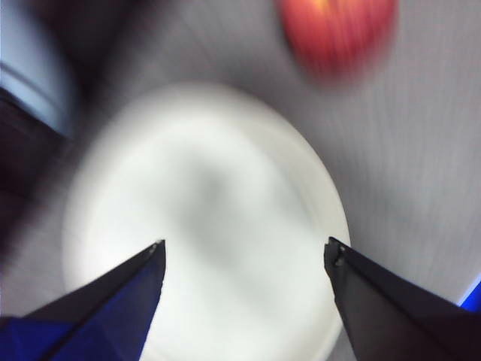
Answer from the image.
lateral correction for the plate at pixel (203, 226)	left
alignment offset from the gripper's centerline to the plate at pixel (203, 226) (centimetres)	left by 3, then down by 6
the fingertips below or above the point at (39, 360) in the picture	above
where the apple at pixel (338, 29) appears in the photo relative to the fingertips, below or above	above
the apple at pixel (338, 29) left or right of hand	right
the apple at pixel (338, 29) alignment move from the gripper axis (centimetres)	right by 5, then up by 8
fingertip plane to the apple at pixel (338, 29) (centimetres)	11
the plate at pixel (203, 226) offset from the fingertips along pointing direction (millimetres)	133
